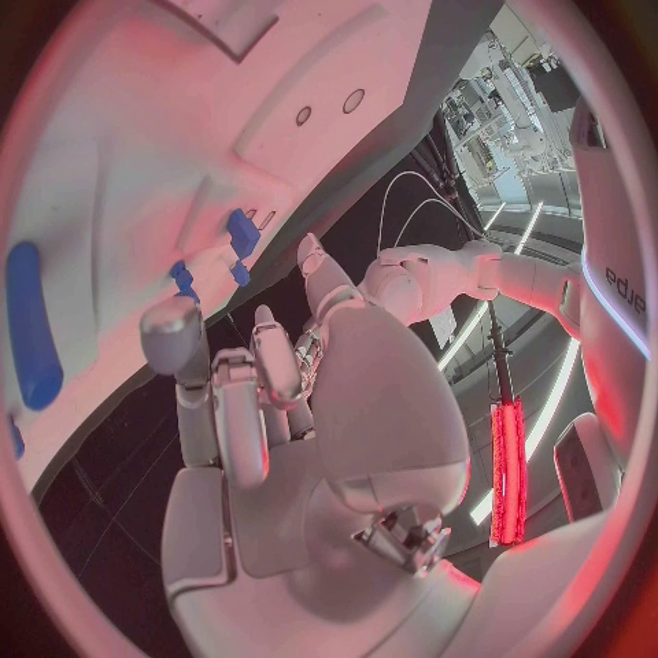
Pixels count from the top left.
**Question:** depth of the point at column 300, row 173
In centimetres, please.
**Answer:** 15.7

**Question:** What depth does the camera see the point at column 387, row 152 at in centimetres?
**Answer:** 30.8

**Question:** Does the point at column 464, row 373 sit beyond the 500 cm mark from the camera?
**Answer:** No

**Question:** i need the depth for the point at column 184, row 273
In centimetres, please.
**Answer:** 12.2

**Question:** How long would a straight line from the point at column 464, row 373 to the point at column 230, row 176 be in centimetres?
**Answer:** 395.2

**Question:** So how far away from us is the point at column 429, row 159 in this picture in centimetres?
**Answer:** 52.7

